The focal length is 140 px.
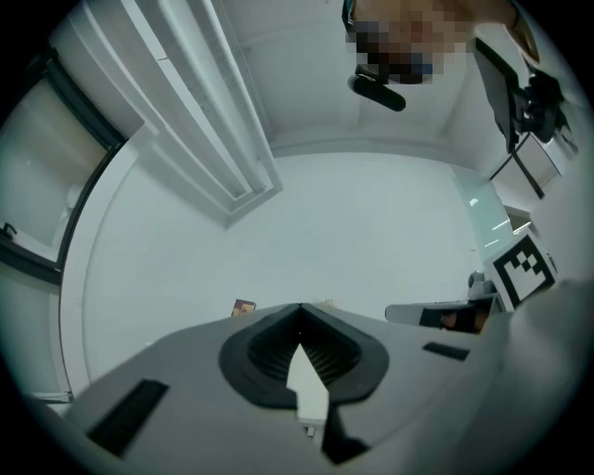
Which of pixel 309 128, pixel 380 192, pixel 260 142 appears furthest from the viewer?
pixel 309 128

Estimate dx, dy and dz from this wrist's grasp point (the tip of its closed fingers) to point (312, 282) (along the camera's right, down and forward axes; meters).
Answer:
(0.083, 0.225, 0.716)

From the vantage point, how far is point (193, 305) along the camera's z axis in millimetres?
724

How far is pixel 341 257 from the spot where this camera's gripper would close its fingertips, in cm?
80.0

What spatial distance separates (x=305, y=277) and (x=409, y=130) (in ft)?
6.259

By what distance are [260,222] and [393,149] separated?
1555 mm

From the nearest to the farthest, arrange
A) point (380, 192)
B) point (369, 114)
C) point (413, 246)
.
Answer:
point (413, 246) → point (380, 192) → point (369, 114)

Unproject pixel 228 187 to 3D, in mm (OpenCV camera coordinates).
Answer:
(-566, -407, 1056)

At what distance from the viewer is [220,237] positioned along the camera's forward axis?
103.6 centimetres

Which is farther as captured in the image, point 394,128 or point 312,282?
point 394,128

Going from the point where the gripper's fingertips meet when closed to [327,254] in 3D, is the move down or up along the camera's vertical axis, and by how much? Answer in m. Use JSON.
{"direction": "down", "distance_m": 0.060}

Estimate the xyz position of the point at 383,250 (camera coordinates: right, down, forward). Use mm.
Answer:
(564, 92, 828)

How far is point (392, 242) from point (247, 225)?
1054mm

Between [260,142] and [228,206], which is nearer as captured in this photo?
[260,142]

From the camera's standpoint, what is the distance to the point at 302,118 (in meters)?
1.362

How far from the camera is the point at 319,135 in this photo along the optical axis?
139.9 centimetres

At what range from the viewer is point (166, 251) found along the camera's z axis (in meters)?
0.574

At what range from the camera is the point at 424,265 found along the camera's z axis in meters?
0.741

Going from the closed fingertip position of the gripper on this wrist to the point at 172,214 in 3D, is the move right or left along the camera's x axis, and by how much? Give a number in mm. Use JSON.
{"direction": "left", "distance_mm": 684}

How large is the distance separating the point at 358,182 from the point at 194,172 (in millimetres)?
1209

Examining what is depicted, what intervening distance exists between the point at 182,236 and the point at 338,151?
1524 millimetres

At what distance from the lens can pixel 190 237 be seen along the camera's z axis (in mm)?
745

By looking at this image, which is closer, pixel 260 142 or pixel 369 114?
pixel 260 142

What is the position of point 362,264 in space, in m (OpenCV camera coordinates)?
(0.406, 0.175, 0.819)

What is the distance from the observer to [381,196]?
0.982 meters

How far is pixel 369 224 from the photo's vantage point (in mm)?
911

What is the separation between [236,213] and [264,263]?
0.513 m
